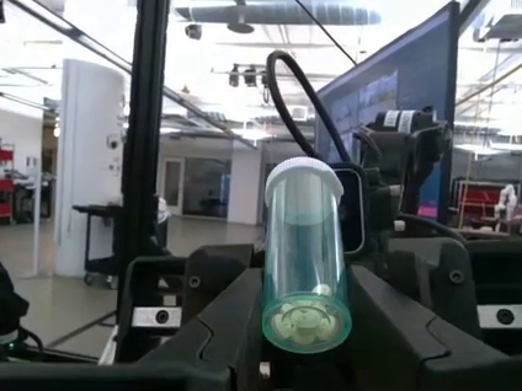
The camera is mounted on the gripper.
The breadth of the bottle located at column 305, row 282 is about 0.020 metres.
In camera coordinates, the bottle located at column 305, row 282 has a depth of 0.094 metres.
